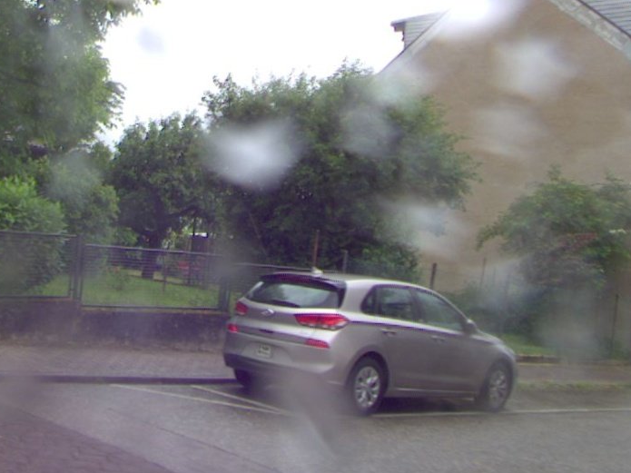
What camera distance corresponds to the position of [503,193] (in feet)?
87.6

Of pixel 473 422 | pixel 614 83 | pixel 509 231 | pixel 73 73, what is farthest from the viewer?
pixel 614 83

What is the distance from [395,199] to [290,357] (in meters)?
8.98

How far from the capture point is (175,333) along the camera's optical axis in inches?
496

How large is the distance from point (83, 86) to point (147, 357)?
8.20m

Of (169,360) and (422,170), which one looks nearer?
(169,360)

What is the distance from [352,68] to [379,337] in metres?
9.60

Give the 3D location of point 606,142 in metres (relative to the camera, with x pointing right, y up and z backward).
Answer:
(7.43, 2.35, -24.87)

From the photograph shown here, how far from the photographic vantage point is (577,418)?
12202 millimetres

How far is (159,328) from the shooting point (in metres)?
12.4

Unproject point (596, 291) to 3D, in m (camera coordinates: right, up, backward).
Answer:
(7.12, -1.37, -24.78)

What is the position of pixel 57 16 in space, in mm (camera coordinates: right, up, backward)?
(-5190, 4284, -17476)

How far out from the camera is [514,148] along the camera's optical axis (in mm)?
26573

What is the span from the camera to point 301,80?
68.6 feet

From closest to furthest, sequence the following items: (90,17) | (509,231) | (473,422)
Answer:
(473,422) → (90,17) → (509,231)

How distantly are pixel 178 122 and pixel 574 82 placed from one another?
47.0ft

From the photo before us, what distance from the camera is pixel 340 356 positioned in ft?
30.9

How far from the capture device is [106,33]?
18375 millimetres

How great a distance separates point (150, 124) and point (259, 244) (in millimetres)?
15322

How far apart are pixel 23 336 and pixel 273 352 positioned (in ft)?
10.9

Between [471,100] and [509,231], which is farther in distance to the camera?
[471,100]

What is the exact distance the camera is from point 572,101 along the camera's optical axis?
83.7 feet

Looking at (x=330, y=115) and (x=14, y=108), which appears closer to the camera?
(x=330, y=115)
